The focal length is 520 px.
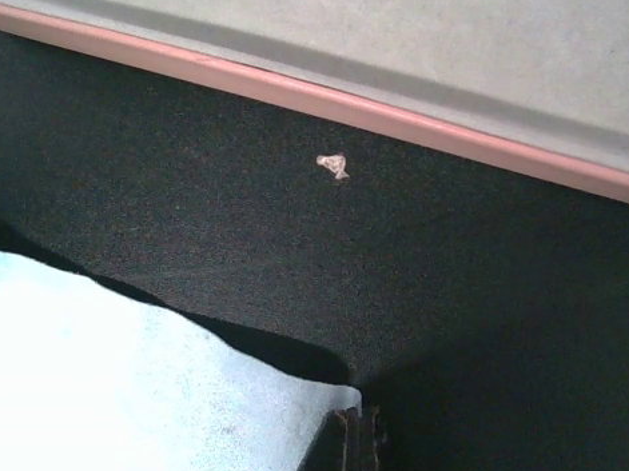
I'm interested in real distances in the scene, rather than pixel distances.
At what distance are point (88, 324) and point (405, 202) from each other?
69mm

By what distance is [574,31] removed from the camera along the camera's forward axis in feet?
0.299

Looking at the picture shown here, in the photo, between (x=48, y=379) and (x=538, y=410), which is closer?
(x=538, y=410)

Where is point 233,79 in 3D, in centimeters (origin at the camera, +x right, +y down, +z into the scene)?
(-1.4, -2.8, 9.5)

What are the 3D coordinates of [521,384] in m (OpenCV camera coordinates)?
(0.037, 0.027, 0.091)

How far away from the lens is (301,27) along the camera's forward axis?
0.336 ft

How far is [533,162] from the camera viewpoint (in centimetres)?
8.3

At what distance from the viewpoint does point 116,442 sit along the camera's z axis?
105mm

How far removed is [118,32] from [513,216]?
78 millimetres

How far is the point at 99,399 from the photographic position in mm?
107

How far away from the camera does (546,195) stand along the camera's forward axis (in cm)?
9.2

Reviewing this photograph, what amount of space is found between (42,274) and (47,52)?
0.157 feet

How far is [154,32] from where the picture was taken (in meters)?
0.108

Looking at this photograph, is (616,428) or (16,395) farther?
(16,395)

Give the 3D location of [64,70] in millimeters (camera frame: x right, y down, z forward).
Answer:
(-53, -35, 116)

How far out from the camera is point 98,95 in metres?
0.113

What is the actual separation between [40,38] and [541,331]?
0.114 metres

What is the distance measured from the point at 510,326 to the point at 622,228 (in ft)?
0.085

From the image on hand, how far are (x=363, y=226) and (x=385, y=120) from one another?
0.068 feet

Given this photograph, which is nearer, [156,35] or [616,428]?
[616,428]

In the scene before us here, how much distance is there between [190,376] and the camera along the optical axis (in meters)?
0.103
